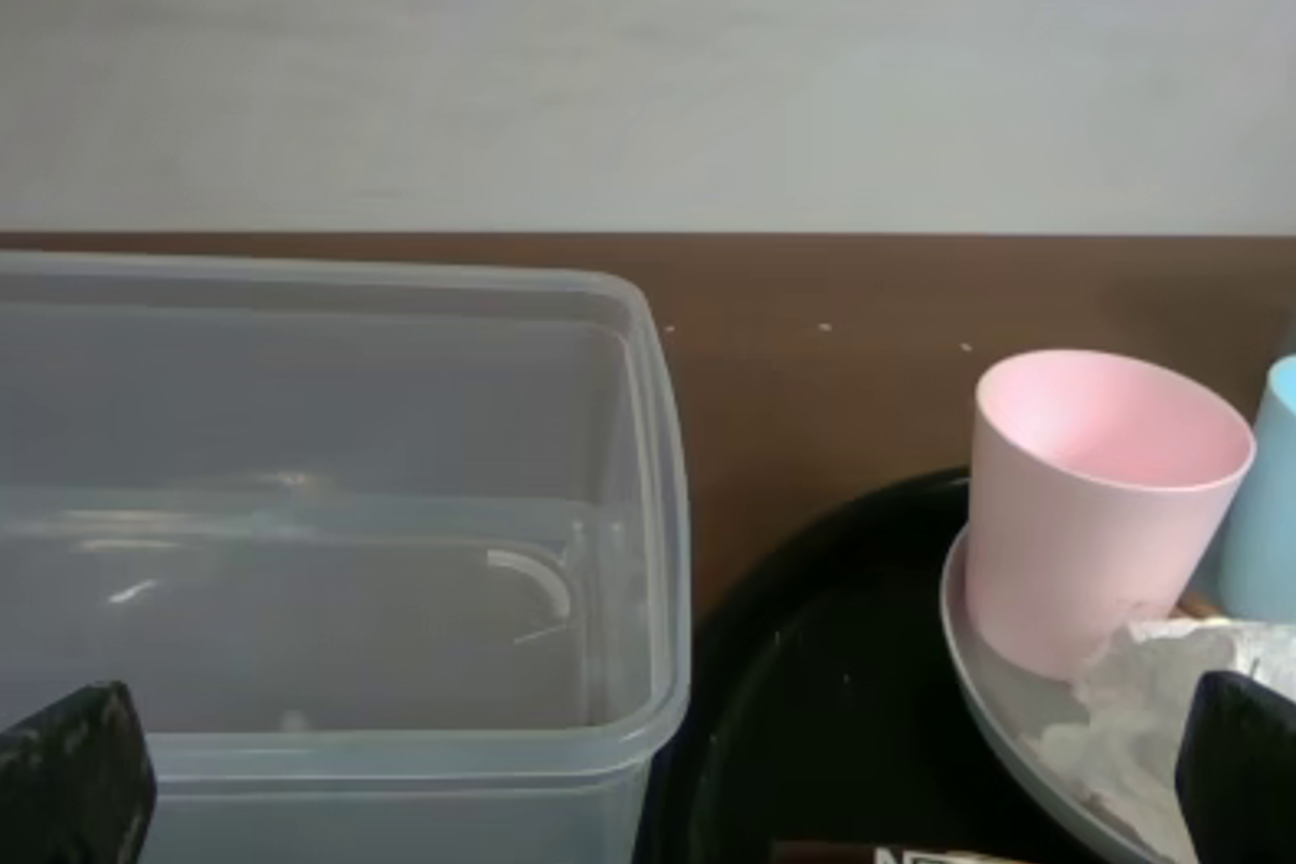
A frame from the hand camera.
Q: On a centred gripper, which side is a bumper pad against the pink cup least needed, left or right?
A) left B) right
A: A
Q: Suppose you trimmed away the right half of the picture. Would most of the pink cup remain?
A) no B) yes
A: A
